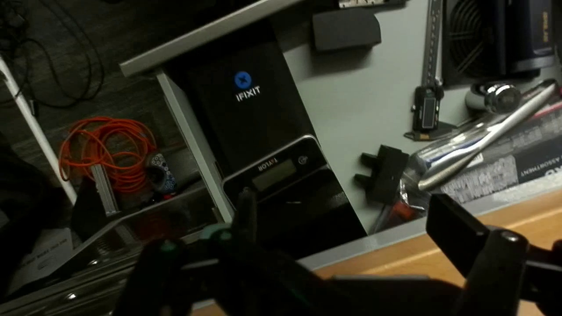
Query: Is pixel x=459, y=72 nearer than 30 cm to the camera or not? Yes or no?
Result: no
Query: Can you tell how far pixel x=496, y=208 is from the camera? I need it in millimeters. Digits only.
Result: 361
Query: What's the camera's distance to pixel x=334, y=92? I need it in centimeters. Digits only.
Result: 46.0
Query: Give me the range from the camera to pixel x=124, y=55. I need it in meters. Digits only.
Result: 1.273
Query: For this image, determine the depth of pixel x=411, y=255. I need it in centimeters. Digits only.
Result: 34.6
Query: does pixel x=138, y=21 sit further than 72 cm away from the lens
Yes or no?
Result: yes
